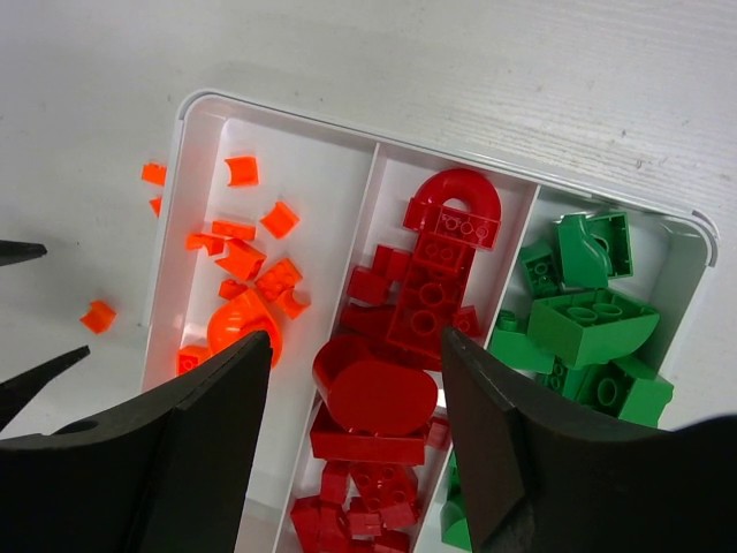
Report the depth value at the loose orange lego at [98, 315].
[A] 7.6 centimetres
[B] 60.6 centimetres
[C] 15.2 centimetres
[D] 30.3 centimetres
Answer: [D]
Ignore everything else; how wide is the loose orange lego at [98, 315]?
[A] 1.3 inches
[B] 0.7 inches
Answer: [B]
